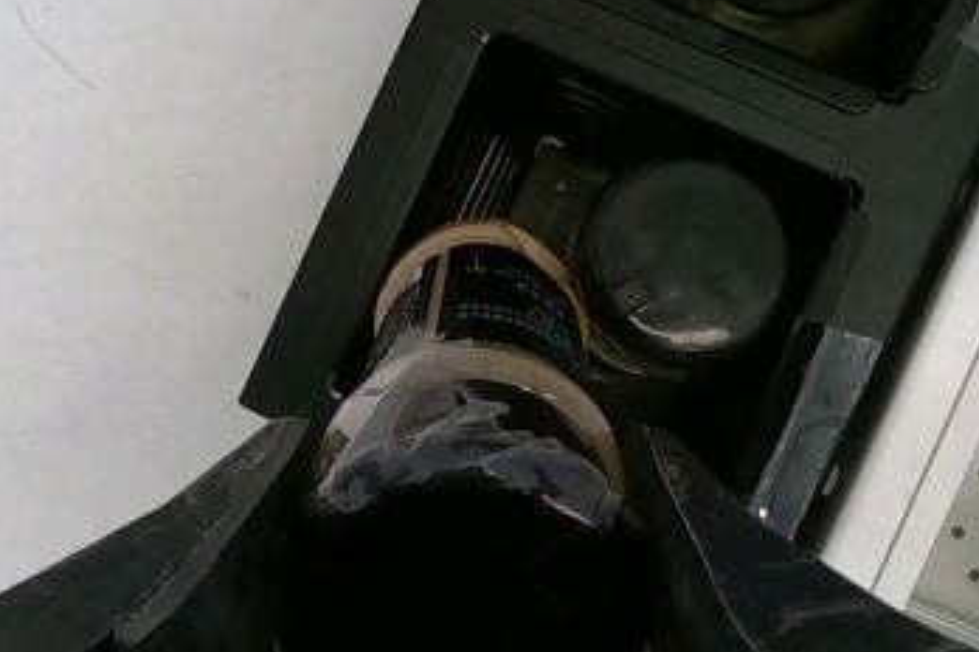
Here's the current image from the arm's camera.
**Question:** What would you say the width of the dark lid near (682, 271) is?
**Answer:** 3.7 centimeters

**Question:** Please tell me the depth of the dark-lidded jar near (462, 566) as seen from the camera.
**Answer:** 11.6 centimeters

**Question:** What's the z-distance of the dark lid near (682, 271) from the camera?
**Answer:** 20.3 centimeters

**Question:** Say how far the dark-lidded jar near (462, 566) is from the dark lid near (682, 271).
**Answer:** 10.1 centimeters

